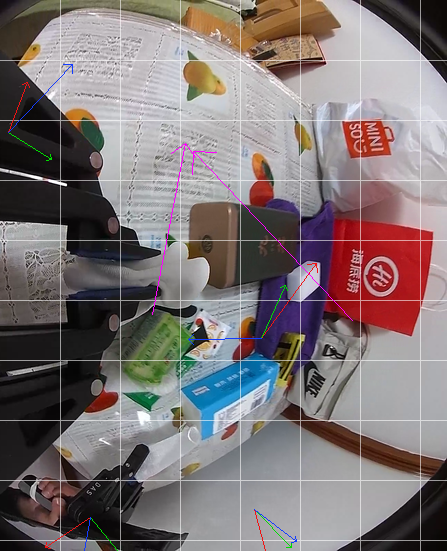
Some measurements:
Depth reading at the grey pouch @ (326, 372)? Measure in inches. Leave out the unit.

17.4

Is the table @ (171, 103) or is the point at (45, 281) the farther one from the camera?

table @ (171, 103)

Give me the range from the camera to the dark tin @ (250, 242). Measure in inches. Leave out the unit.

7.7

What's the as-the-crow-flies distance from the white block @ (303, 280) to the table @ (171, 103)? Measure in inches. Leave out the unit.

12.8

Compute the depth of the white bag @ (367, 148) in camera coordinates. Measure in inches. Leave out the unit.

9.9

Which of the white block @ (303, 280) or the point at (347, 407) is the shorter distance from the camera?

white block @ (303, 280)

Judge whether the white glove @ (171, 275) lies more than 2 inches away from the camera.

yes

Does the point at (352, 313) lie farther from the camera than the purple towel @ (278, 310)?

yes

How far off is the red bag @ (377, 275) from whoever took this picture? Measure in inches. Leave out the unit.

13.6

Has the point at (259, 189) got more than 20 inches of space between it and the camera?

no

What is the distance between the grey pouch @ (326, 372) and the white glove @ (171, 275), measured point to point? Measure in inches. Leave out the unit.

21.0

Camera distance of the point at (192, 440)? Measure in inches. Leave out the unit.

8.2

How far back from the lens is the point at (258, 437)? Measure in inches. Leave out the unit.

23.5

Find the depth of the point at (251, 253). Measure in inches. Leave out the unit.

7.9

